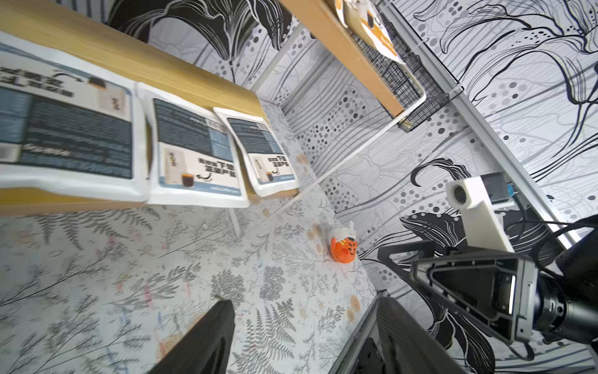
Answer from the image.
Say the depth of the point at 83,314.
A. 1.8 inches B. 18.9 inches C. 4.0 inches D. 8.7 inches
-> D
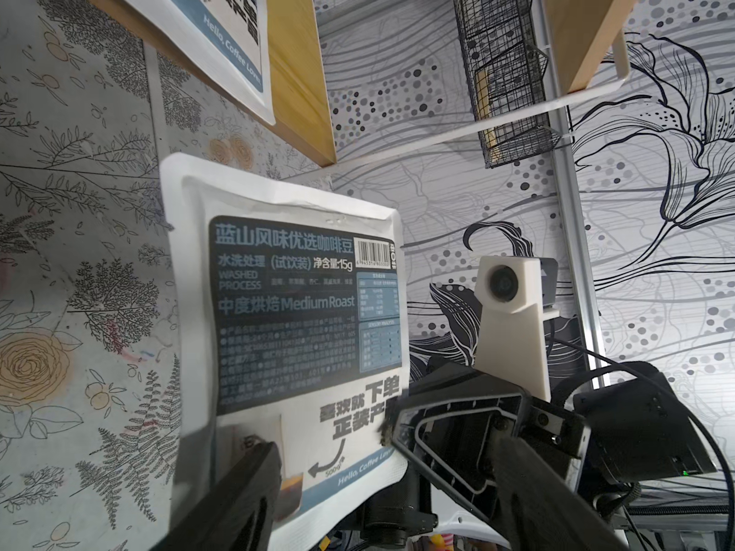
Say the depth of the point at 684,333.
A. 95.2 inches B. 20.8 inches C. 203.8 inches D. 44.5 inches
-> B
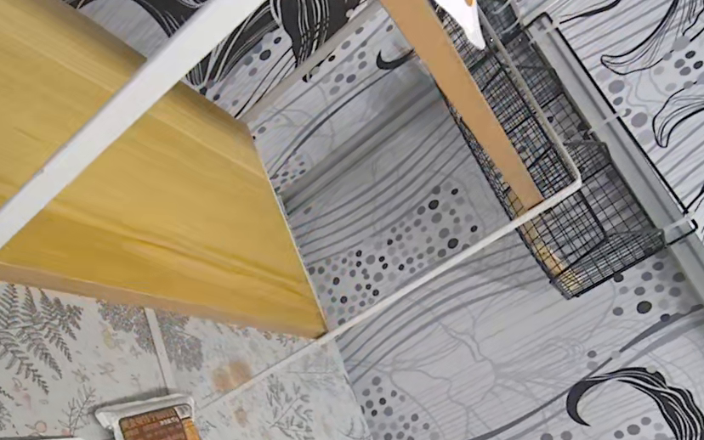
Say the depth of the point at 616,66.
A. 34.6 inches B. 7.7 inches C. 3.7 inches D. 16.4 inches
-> A
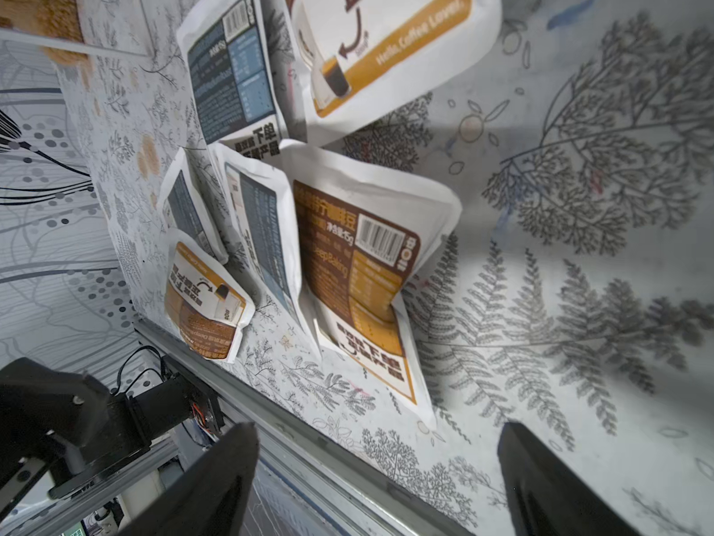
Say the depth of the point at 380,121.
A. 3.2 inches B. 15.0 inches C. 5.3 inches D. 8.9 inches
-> C
